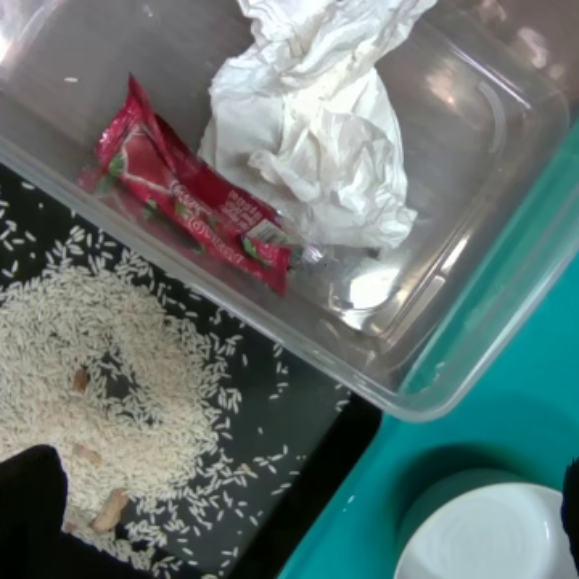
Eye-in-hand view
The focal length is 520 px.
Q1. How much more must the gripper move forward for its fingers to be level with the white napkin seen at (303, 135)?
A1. approx. 7.4 in

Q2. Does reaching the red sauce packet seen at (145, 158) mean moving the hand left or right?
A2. left

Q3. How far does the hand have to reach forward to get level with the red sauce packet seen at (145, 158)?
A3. approx. 7.4 in

